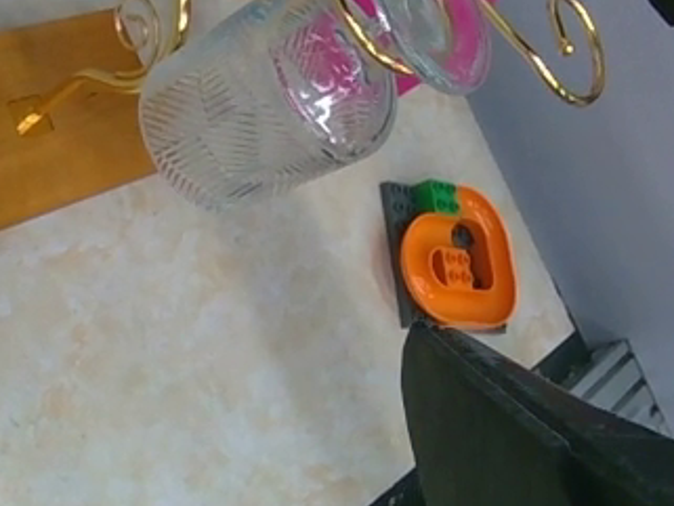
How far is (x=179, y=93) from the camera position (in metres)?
0.330

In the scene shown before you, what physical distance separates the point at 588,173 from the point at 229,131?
2.325 feet

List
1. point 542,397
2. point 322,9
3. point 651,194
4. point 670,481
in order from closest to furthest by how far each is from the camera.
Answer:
point 670,481
point 542,397
point 322,9
point 651,194

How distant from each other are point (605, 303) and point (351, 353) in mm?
387

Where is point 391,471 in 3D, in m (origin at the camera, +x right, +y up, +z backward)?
(0.038, -0.168, -0.724)

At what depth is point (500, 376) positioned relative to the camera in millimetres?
125

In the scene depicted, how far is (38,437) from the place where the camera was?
522 millimetres

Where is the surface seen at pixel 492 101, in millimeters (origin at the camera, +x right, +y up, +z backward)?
(156, 159, -1003)

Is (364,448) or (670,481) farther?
(364,448)

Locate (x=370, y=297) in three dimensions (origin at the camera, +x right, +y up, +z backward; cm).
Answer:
(2.3, -3.6, -76.2)

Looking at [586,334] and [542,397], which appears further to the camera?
[586,334]

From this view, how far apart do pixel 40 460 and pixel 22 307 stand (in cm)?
9.4

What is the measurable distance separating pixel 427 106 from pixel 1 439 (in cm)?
53.9

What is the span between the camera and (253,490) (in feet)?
2.049

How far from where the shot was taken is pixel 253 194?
351 mm

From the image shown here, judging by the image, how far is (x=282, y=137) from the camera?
316 millimetres

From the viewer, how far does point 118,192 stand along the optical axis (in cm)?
61.1

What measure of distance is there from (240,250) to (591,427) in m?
0.576

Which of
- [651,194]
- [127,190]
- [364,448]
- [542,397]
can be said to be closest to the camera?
[542,397]

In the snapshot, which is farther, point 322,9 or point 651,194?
point 651,194

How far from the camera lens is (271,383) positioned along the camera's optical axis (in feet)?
2.175

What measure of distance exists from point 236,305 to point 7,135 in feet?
0.686

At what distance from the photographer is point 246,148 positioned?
1.064 ft
